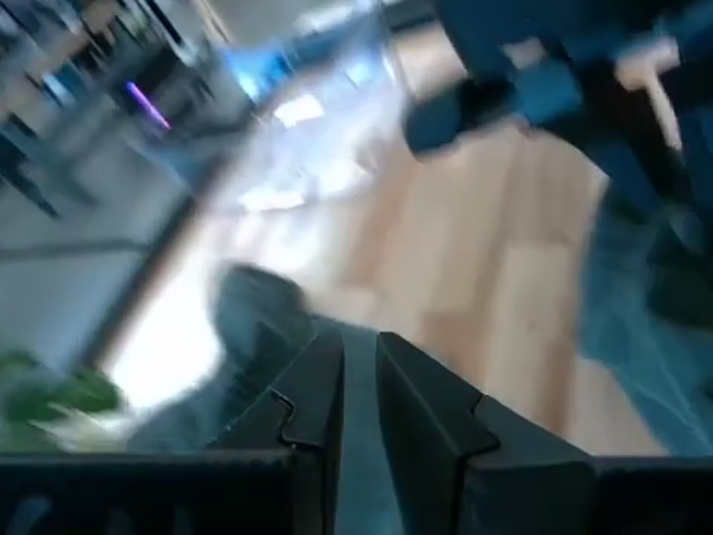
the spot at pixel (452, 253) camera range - 35 cm
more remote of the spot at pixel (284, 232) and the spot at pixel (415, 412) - The spot at pixel (284, 232)
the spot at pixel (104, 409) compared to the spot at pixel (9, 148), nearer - The spot at pixel (104, 409)
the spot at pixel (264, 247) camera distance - 47 cm
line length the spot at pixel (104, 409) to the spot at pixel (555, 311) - 30 cm
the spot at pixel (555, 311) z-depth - 29 cm
